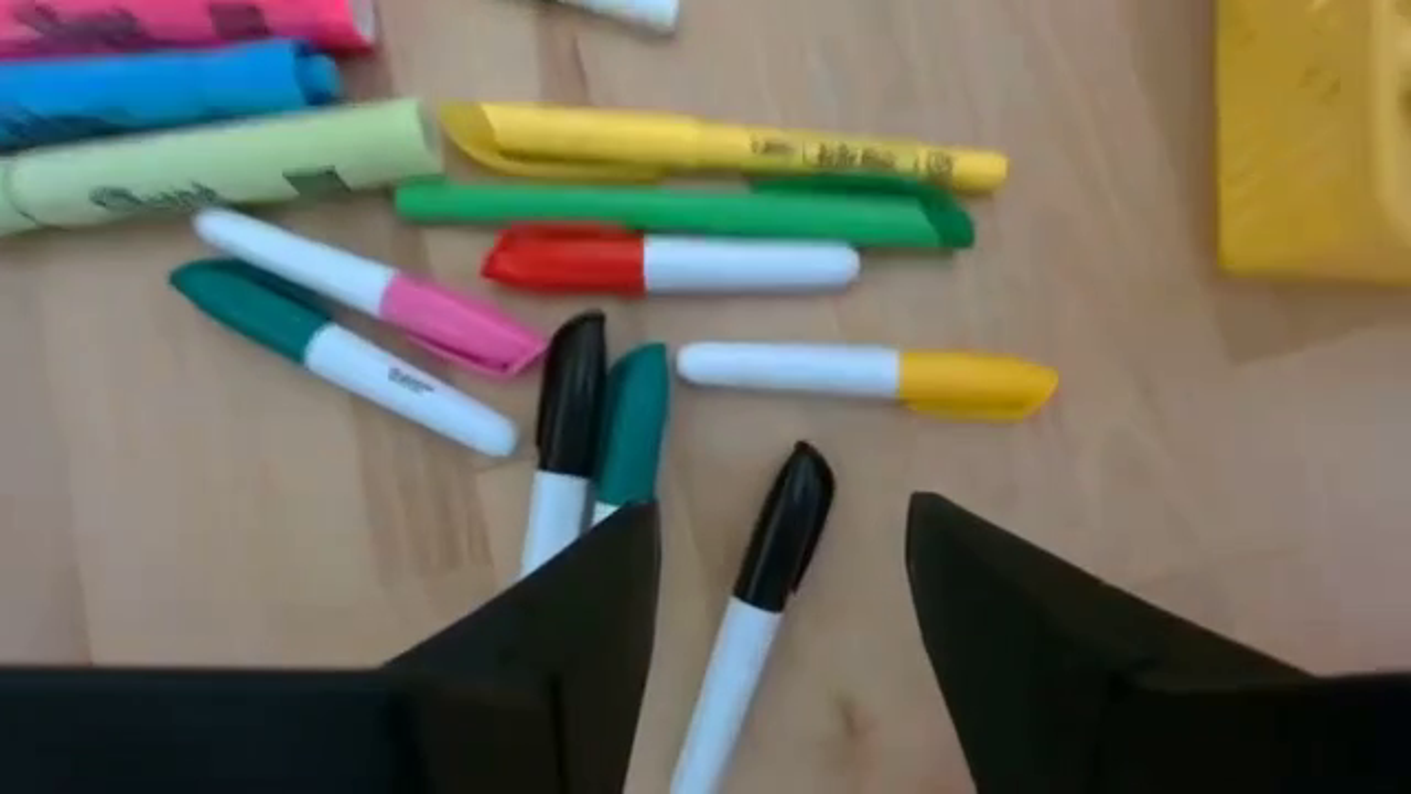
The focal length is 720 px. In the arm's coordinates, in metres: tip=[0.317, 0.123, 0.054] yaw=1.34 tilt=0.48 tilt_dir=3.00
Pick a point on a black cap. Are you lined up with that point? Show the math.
Black cap: pixel (790, 521)
Where the gripper would land: (765, 509)
Offset right in the picture: about 0.005 m
Offset up in the picture: about -0.003 m
Picture right, in the arm's axes = (cos(yaw), sin(yaw)) = (cos(1.34), sin(1.34)) = (0.229, 0.973)
Picture up, in the arm's axes = (-sin(yaw), cos(yaw)) = (-0.973, 0.229)
Move = offset right * picture right + offset up * picture up = 0.005 * (0.229, 0.973) + (-0.003) * (-0.973, 0.229) = (0.004, 0.004) m
Target = tip + move = (0.317, 0.123) + (0.004, 0.004) = (0.321, 0.127) m
Distance to move = sqrt(0.004^2 + 0.004^2) = 0.006 m
Lined up (within 0.02 m)? 0.006 < 0.02, so yes
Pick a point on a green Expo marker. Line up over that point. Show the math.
Green Expo marker: pixel (640, 376)
Where the gripper would land: (765, 509)
Offset right in the picture: about -0.028 m
Offset up in the picture: about 0.029 m
Picture right, in the arm's axes = (cos(yaw), sin(yaw)) = (cos(1.34), sin(1.34)) = (0.229, 0.973)
Picture up, in the arm's axes = (-sin(yaw), cos(yaw)) = (-0.973, 0.229)
Move = offset right * picture right + offset up * picture up = -0.028 * (0.229, 0.973) + 0.029 * (-0.973, 0.229) = (-0.035, -0.021) m
Target = tip + move = (0.317, 0.123) + (-0.035, -0.021) = (0.282, 0.102) m
Distance to move = sqrt((-0.035)^2 + (-0.021)^2) = 0.041 m
Already lined up (within 0.02 m)? 0.041 >= 0.02, so no
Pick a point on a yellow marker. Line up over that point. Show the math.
Yellow marker: pixel (552, 142)
Where the gripper would land: (765, 509)
Offset right in the picture: about -0.051 m
Offset up in the picture: about 0.085 m
Picture right, in the arm's axes = (cos(yaw), sin(yaw)) = (cos(1.34), sin(1.34)) = (0.229, 0.973)
Picture up, in the arm's axes = (-sin(yaw), cos(yaw)) = (-0.973, 0.229)
Move = offset right * picture right + offset up * picture up = -0.051 * (0.229, 0.973) + 0.085 * (-0.973, 0.229) = (-0.094, -0.030) m
Target = tip + move = (0.317, 0.123) + (-0.094, -0.030) = (0.223, 0.093) m
Distance to move = sqrt((-0.094)^2 + (-0.030)^2) = 0.099 m
Already lined up (within 0.02 m)? 0.099 >= 0.02, so no
